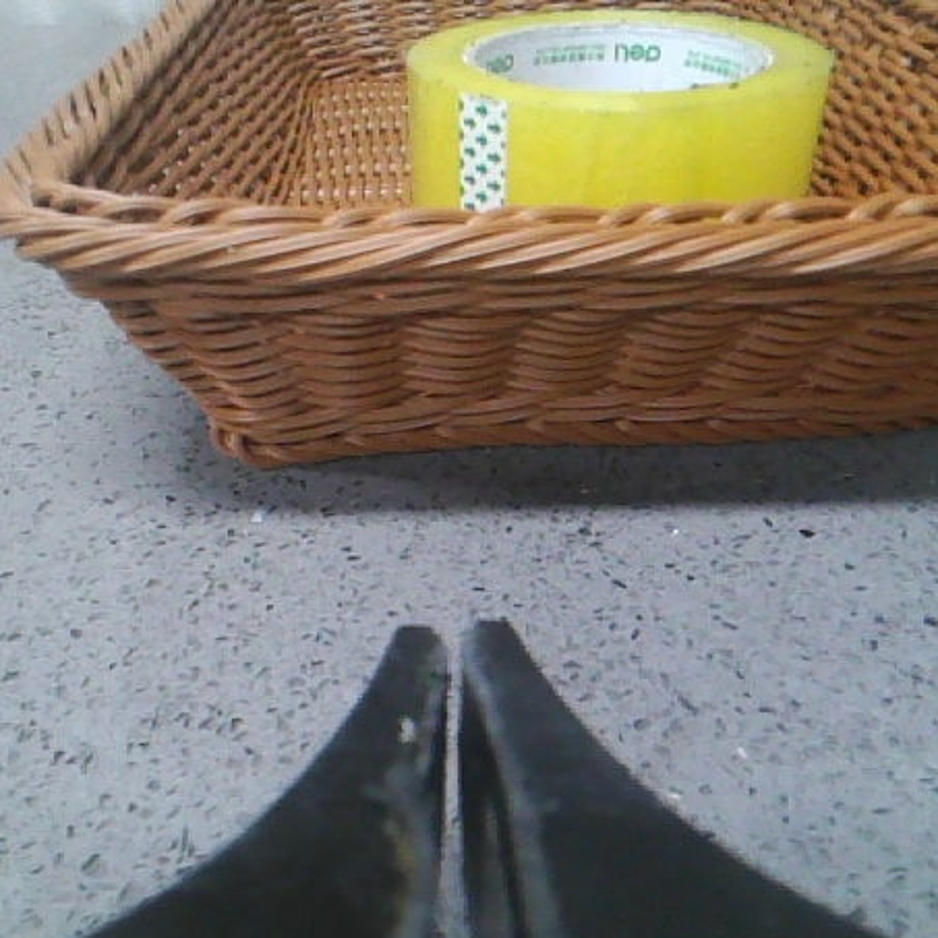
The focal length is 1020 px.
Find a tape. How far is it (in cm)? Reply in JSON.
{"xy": [620, 114], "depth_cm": 23.3}
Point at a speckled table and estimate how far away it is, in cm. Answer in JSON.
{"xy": [36, 682], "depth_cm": 18.2}
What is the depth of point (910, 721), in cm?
17.2
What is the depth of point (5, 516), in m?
0.221
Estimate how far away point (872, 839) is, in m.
0.154
